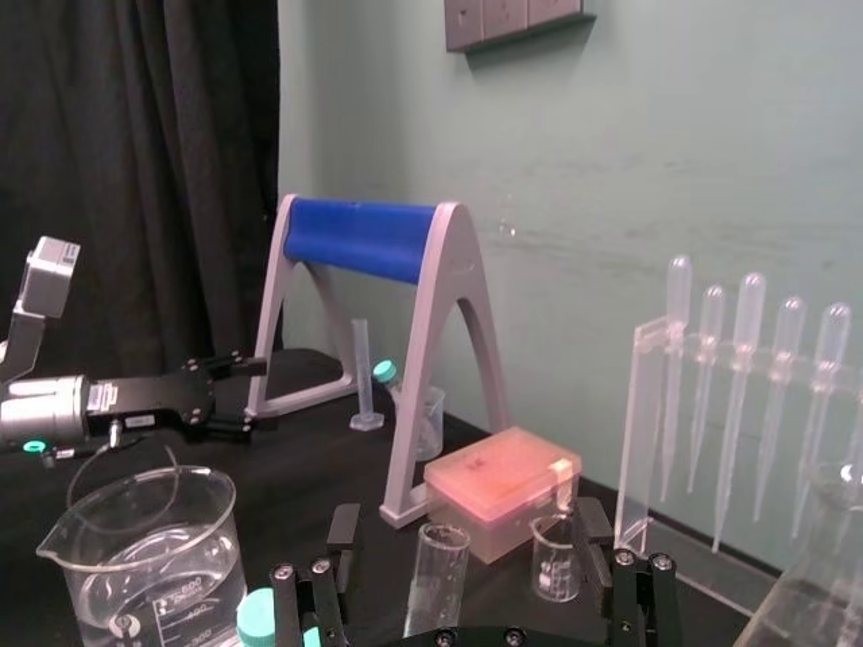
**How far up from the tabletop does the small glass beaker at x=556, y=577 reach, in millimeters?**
47 millimeters

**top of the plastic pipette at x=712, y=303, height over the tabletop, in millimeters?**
220 millimeters

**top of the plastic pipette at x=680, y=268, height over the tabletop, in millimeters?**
235 millimeters

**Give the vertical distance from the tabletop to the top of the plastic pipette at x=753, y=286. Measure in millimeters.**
229 millimeters

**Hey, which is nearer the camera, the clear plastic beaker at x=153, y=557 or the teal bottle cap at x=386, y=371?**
The clear plastic beaker

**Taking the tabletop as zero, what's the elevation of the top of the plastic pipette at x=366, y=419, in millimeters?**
127 millimeters

